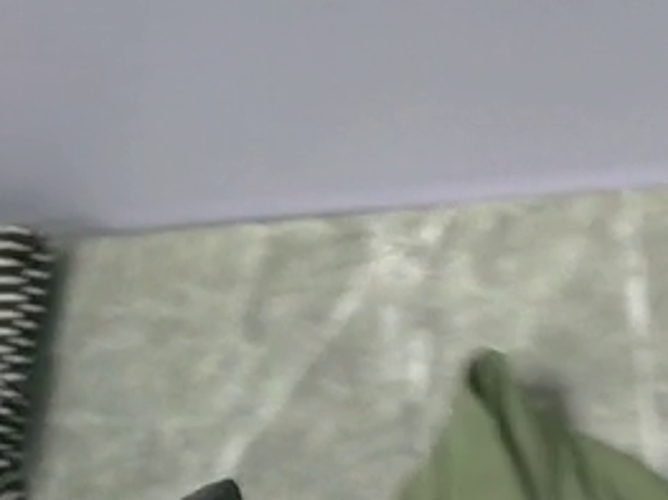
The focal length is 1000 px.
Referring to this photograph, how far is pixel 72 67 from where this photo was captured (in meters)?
0.41

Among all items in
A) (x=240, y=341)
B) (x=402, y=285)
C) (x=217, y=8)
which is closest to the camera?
(x=217, y=8)

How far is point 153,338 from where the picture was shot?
1.734ft

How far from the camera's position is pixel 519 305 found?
0.41m

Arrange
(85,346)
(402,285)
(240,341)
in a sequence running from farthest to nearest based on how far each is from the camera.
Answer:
(85,346) > (240,341) > (402,285)

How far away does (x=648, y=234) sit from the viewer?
389mm

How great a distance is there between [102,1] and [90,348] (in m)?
0.24

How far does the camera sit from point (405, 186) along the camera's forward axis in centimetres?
45.8

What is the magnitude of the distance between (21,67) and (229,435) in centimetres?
18.2

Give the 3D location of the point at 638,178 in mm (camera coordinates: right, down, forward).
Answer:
(123, -29, 397)

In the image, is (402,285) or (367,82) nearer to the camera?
(367,82)

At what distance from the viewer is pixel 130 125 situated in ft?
1.48

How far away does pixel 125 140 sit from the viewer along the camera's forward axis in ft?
1.54

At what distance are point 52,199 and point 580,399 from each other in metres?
0.32

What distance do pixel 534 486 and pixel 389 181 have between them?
0.15 m

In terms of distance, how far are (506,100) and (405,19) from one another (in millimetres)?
54

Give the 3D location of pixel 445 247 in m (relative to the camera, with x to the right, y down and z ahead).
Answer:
(0.050, -0.001, 0.443)

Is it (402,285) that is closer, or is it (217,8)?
(217,8)

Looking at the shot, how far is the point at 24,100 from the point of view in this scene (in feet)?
1.48

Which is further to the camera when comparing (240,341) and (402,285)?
(240,341)

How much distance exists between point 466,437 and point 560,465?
43 mm

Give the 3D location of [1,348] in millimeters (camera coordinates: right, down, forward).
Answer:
(-173, 54, 555)

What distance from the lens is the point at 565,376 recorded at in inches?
15.37
